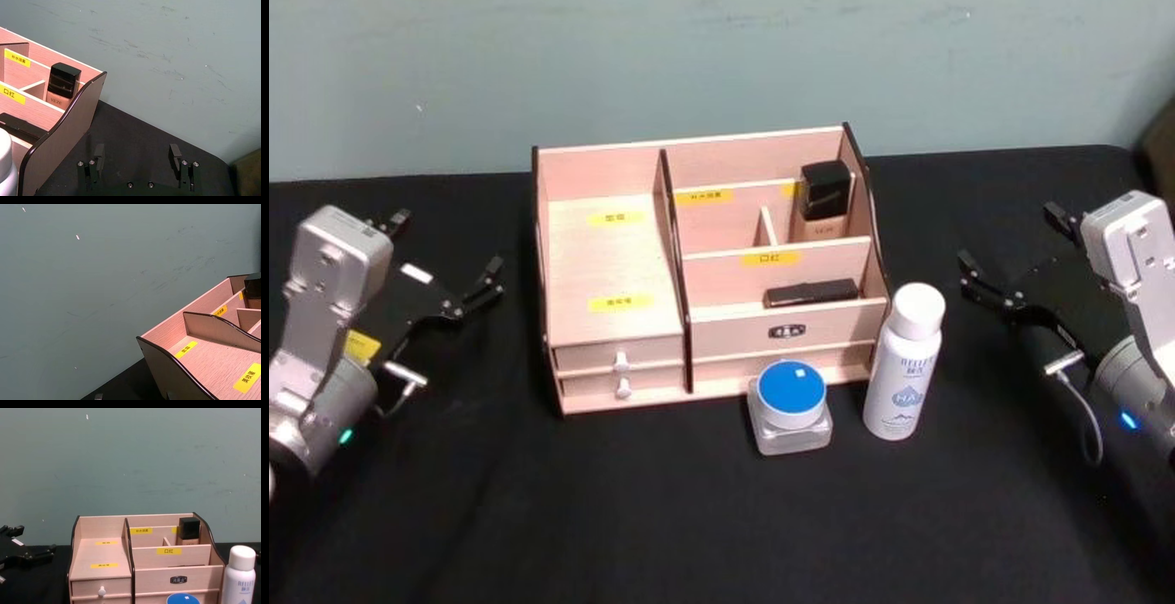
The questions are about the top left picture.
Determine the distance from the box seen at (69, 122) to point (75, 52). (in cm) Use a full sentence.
Point (75, 52) lies at a distance from the box seen at (69, 122) of about 30.6 centimetres.
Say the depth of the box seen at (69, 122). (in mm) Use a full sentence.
From the viewpoint of this photo, the box seen at (69, 122) is 222 millimetres away.
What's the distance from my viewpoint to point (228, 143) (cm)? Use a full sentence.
From the lens, point (228, 143) is about 44.0 centimetres away.
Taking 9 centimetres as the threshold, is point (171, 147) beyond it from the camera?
Yes
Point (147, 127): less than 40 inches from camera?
Yes
